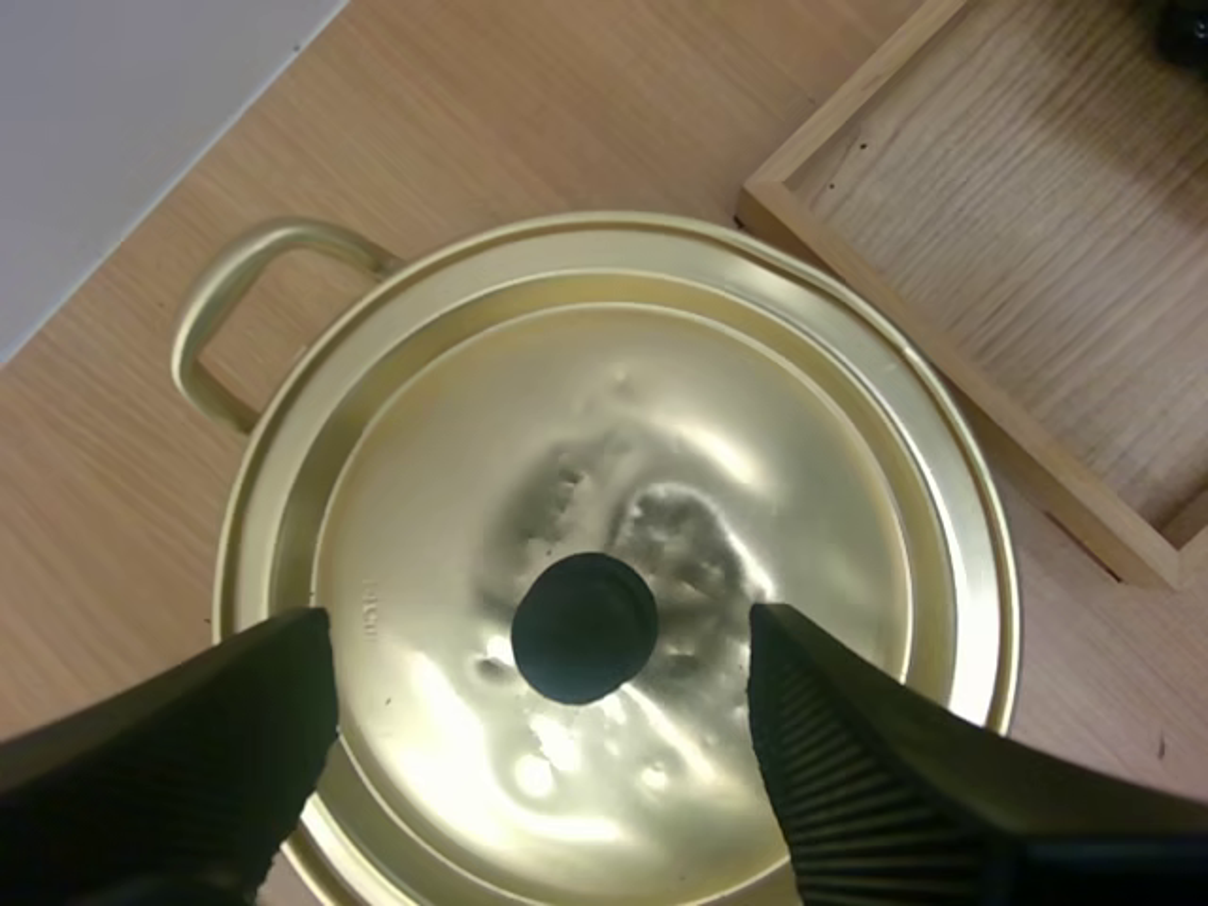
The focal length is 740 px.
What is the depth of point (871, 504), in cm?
15.6
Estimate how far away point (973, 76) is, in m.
0.219
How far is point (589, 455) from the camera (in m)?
0.160
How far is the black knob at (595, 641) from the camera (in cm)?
13.3
